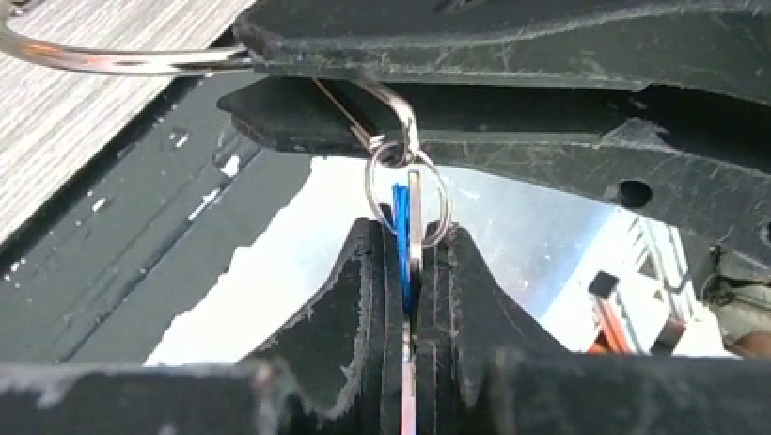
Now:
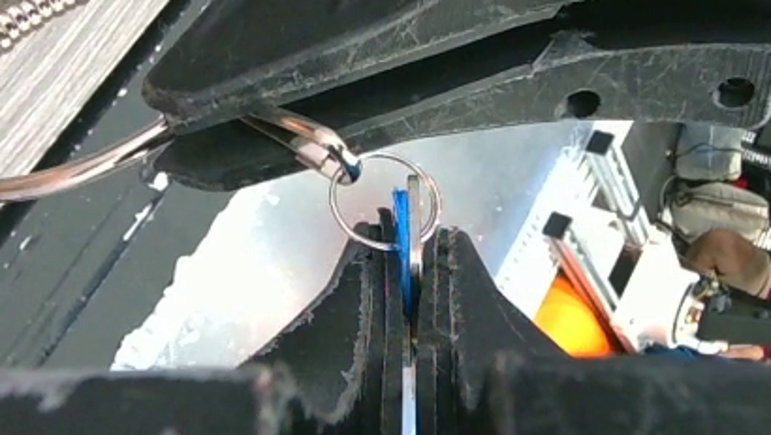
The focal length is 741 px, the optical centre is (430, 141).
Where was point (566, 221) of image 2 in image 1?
[613, 281]
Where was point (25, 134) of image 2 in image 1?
[116, 97]
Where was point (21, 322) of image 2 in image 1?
[82, 283]
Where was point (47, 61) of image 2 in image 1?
[147, 31]
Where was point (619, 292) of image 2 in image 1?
hidden
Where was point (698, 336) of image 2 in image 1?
hidden
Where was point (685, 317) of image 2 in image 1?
hidden
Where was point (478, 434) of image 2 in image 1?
on the gripper
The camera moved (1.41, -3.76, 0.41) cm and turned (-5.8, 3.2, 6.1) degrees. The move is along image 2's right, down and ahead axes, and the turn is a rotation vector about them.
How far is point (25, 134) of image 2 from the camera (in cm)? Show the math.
In image 1: (116, 97)
Lens distortion: small
With the camera's turn undone = (116, 97) rotated by (5.8, -3.2, -6.1) degrees = (56, 56)
Parallax in y = 56 - 134 = -78 px
Pixels from centre = 56 - 141 = -85 px
Depth = (focal length · move down - pixels from centre · move ahead) / parallax = (741 · (-3.76) - (-85) · 0.41) / (-78) = (-2786.16 - (-34.85)) / (-78) = -2751.31 / (-78) = 35.3 cm
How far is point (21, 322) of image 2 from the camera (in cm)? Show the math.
In image 1: (82, 283)
Lens distortion: small
With the camera's turn undone = (82, 283) rotated by (5.8, -3.2, -6.1) degrees = (50, 248)
Parallax in y = 248 - 322 = -74 px
Pixels from centre = 248 - 141 = 107 px
Depth = (focal length · move down - pixels from centre · move ahead) / parallax = (741 · (-3.76) - 107 · 0.41) / (-74) = (-2786.16 - 43.87) / (-74) = -2830.03 / (-74) = 38.2 cm
